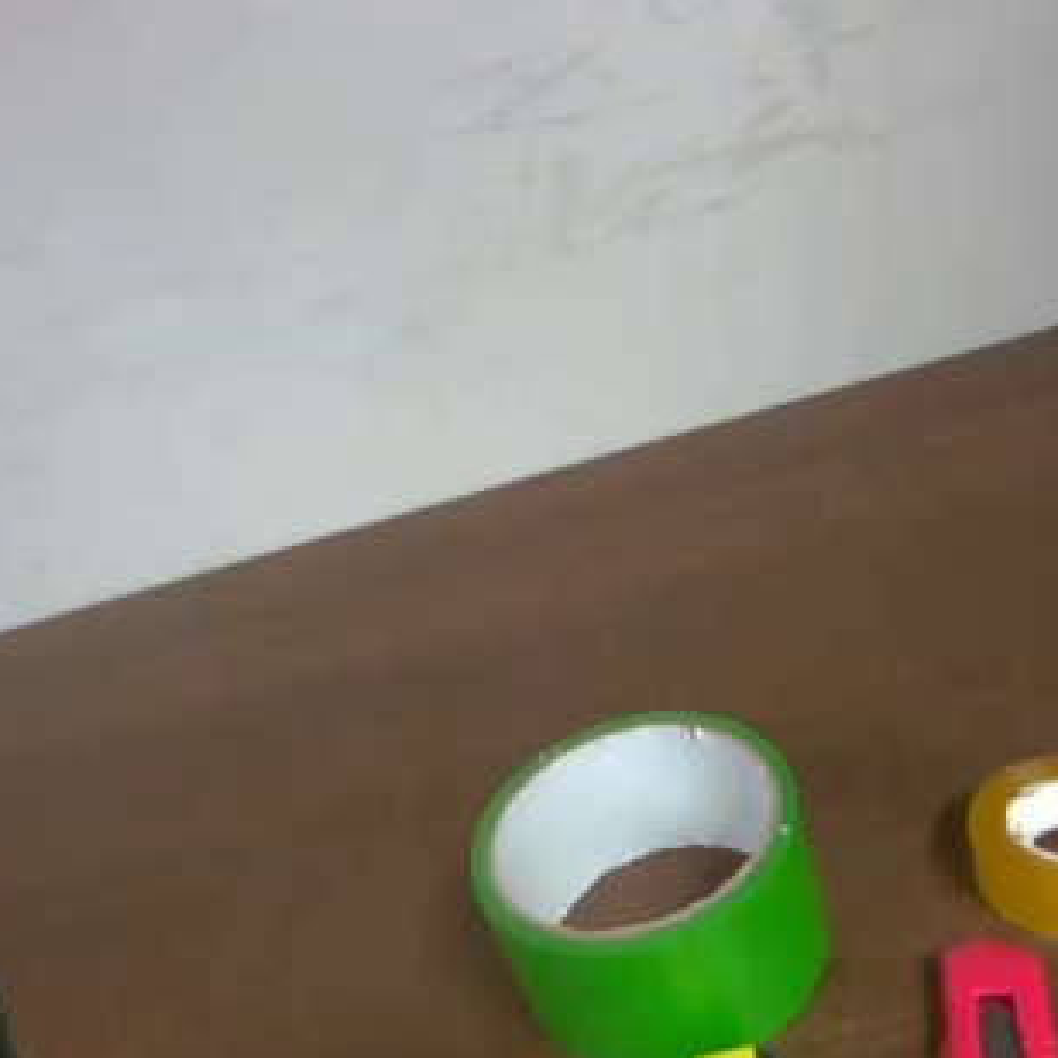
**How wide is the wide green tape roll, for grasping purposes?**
approx. 81 mm

